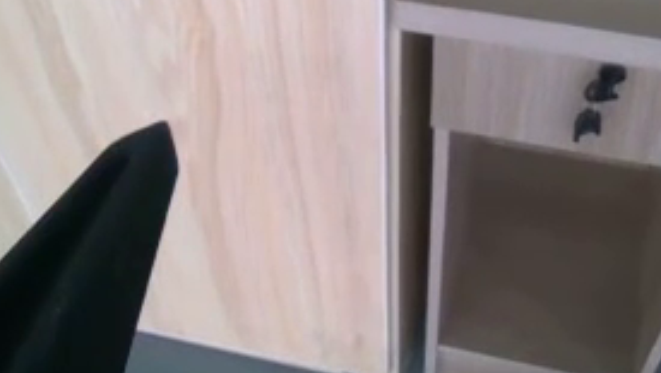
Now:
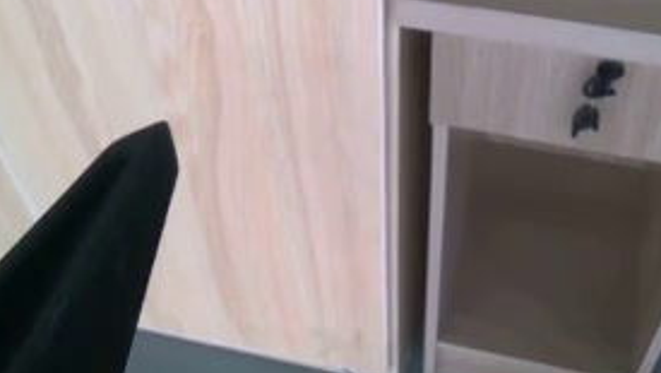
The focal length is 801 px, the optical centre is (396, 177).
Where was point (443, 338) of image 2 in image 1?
[444, 341]
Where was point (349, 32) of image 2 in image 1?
[350, 36]
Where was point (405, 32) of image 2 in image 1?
[406, 36]
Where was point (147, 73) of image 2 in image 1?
[147, 76]
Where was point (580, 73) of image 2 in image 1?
[582, 77]
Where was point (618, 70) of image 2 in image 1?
[620, 75]
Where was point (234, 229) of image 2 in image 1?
[234, 233]
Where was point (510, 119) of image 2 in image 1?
[512, 123]
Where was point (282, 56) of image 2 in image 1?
[282, 60]
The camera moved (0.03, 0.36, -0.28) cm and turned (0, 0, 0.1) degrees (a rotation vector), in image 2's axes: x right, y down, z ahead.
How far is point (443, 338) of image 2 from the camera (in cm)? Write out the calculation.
In image 1: (444, 341)
Lens distortion: small
With the camera's turn undone = (444, 341) rotated by (0, 0, -0.1) degrees = (444, 341)
Disparity in y = 341 - 338 = 3 px, too small to triangulate
Depth ~ 95.1 cm
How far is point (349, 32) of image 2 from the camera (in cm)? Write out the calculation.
In image 1: (350, 36)
Lens distortion: small
With the camera's turn undone = (350, 36) rotated by (0, 0, -0.1) degrees = (350, 36)
Disparity in y = 36 - 32 = 4 px, too small to triangulate
Depth ~ 59.0 cm
